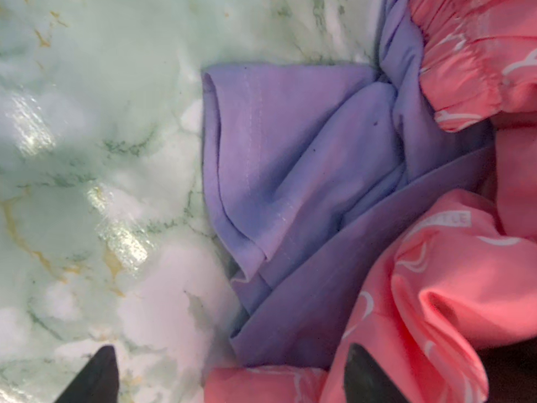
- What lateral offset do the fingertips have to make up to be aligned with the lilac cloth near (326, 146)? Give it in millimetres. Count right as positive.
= 48
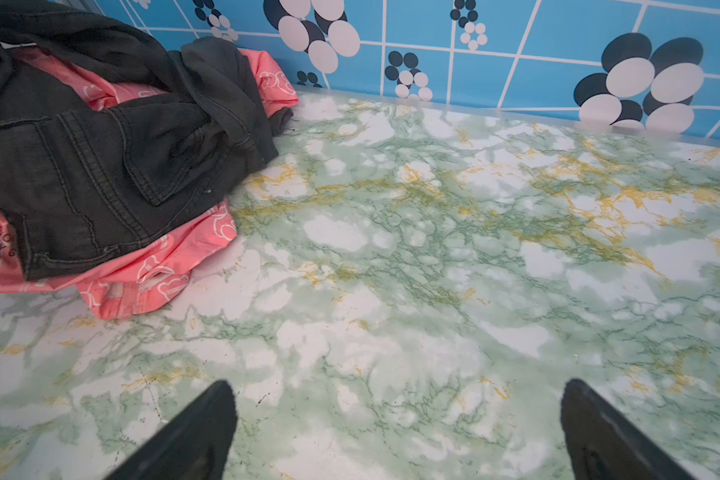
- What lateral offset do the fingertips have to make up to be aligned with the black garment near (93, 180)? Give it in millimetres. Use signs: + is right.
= -297
